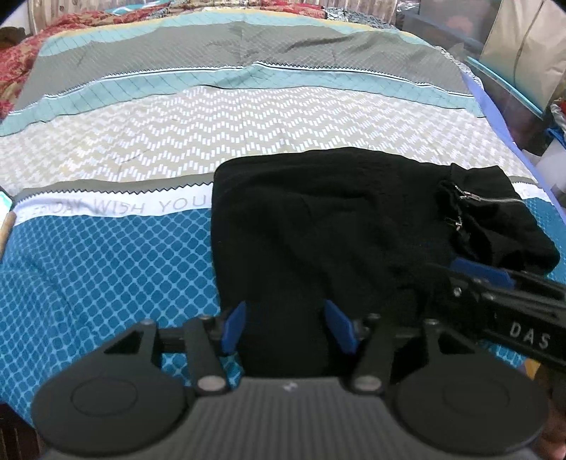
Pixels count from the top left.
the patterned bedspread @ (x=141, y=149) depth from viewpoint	12.1in
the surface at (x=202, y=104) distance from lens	15.7in
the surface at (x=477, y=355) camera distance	2.4in
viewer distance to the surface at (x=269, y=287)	7.3in
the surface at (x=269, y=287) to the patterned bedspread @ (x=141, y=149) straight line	11.0in
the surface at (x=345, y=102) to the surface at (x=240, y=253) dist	15.7in
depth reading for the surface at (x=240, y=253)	7.8in
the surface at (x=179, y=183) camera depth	11.0in
